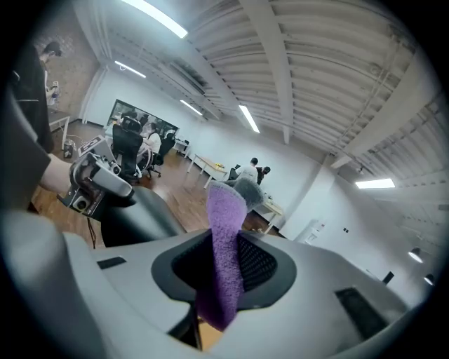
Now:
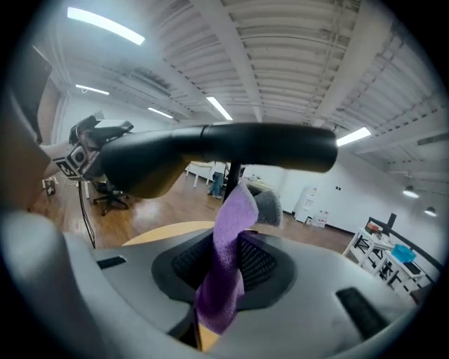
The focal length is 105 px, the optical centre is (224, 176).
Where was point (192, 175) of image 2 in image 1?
[206, 175]
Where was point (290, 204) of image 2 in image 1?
[293, 233]
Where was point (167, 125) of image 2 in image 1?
[195, 121]
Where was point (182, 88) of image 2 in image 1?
[217, 89]
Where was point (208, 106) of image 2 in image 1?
[238, 113]
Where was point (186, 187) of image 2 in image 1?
[196, 186]
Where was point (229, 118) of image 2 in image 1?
[256, 130]
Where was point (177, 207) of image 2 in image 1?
[182, 205]
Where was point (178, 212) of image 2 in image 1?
[181, 211]
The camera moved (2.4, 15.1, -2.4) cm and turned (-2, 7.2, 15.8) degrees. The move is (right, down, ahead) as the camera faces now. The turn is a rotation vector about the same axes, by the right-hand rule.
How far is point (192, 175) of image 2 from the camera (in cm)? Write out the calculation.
In image 1: (206, 175)
Lens distortion: small
Without the rotation = (206, 175) rotated by (2, -7.2, -15.8) degrees = (192, 178)
Disparity in y = 178 - 175 = 3 px, too small to triangulate
Depth: about 479.4 cm
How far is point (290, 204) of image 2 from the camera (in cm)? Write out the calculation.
In image 1: (293, 233)
Lens distortion: too large to triangulate
Depth: about 302.6 cm
